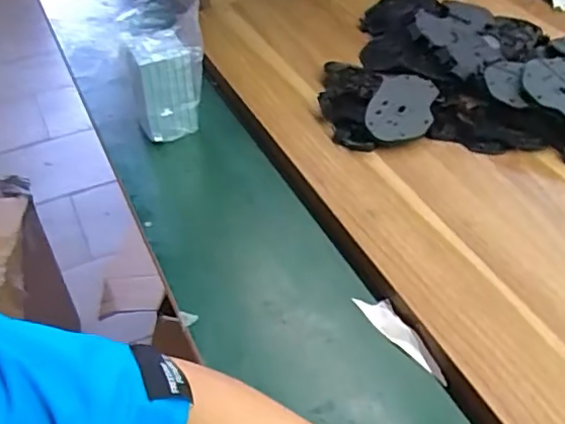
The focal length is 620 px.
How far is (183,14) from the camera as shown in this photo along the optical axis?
2.211 feet

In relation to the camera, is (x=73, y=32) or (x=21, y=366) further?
(x=73, y=32)

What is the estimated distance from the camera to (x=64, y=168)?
71.92 inches

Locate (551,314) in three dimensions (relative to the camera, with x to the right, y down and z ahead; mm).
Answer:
(233, 89, 542)

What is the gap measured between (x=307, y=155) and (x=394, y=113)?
0.11 m

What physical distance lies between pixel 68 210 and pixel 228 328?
4.103ft

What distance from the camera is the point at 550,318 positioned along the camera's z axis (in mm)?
539

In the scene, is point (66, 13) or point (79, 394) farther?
point (66, 13)

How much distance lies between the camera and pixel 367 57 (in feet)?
2.79

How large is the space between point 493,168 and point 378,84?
0.18 meters

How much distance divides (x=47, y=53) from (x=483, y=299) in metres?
1.99

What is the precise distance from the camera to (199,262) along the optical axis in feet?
2.00

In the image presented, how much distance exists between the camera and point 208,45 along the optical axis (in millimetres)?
843

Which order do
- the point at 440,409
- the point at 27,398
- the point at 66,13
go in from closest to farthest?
the point at 27,398 → the point at 440,409 → the point at 66,13

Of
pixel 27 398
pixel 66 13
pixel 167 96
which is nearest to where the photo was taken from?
pixel 27 398

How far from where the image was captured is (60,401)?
307mm

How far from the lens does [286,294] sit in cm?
57.7

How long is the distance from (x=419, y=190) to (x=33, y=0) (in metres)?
2.06

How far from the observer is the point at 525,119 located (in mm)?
703

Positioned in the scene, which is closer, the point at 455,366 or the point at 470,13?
the point at 455,366

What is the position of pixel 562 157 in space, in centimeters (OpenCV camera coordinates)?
(30.6, -6.0, 68.8)

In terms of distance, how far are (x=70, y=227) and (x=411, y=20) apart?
1127 millimetres

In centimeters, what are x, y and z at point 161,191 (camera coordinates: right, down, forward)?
(-13.8, -2.3, 69.7)
